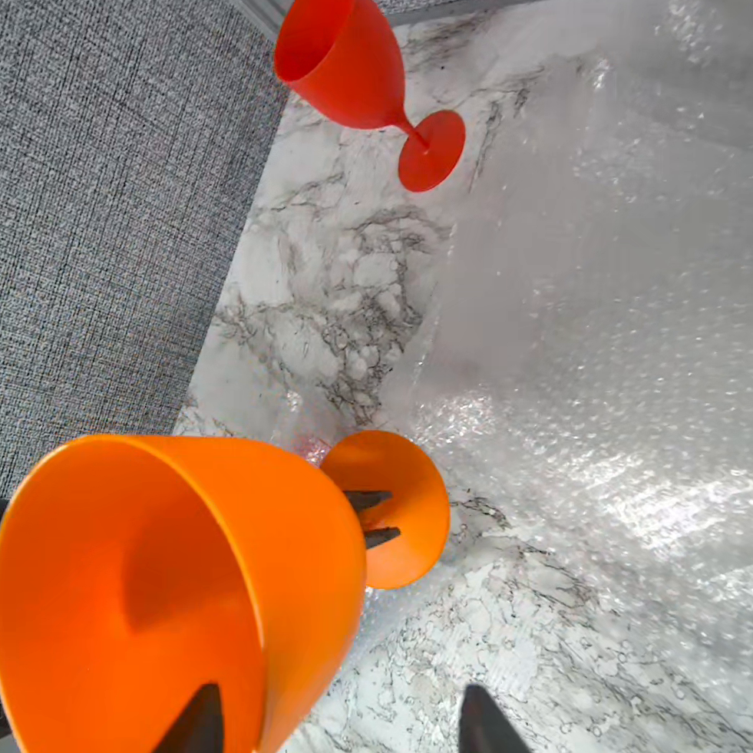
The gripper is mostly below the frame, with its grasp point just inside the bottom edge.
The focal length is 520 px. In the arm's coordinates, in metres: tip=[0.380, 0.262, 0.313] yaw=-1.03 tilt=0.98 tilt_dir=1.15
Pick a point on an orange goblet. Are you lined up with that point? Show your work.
Orange goblet: pixel (133, 600)
Where the gripper would land if lowered vertically: (661, 630)
Gap right in the image ≈ -0.098 m
Gap up in the image ≈ 0.017 m
Image right, in the arm's axes = (cos(yaw), sin(yaw)) = (cos(-1.03), sin(-1.03)) = (0.515, -0.857)
Image up, in the arm's axes = (-sin(yaw), cos(yaw)) = (0.857, 0.515)
Move = gap right * image right + gap up * image up = -0.098 * (0.515, -0.857) + 0.017 * (0.857, 0.515) = (-0.036, 0.093) m
New position = tip + move = (0.380, 0.262) + (-0.036, 0.093) = (0.344, 0.355) m
Distance to move = sqrt((-0.036)^2 + 0.093^2) = 0.100 m
Lined up (within 0.02 m)? 0.100 >= 0.02, so no
